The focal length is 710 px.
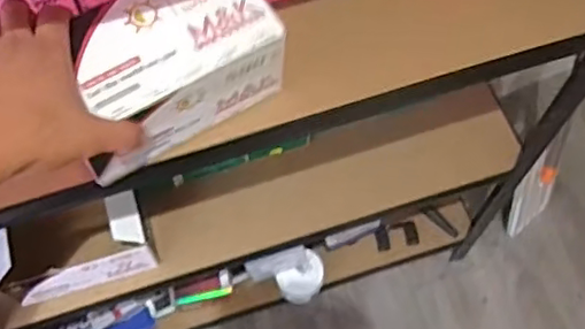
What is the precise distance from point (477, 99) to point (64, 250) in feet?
1.886

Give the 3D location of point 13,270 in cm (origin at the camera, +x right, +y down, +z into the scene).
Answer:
(-31.7, 12.0, 81.0)

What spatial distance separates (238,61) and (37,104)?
157 millimetres

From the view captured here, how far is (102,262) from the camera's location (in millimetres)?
852

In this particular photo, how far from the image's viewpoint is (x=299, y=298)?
1.193 m

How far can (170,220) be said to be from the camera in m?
0.935

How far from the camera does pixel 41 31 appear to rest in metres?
0.489

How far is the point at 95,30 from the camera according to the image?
1.716 ft

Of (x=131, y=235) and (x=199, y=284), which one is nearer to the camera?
(x=131, y=235)

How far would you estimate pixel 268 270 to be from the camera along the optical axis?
114.7 centimetres

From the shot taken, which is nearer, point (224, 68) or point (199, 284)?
point (224, 68)

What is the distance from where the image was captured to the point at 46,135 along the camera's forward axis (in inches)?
17.27

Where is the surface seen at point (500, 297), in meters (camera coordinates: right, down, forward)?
(0.390, 0.248, 1.364)

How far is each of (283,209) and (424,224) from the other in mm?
374

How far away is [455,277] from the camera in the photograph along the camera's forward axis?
137.6cm

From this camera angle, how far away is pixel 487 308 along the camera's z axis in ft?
4.464

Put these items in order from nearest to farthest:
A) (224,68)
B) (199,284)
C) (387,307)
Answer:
(224,68) → (199,284) → (387,307)

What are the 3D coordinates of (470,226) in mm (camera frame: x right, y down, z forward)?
(305, 105, 1235)

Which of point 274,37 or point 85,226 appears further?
point 85,226

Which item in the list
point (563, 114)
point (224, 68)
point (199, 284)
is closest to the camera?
point (224, 68)

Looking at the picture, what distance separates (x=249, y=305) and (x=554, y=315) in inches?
22.62

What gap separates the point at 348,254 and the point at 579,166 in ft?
1.885

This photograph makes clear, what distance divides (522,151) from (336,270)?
416mm
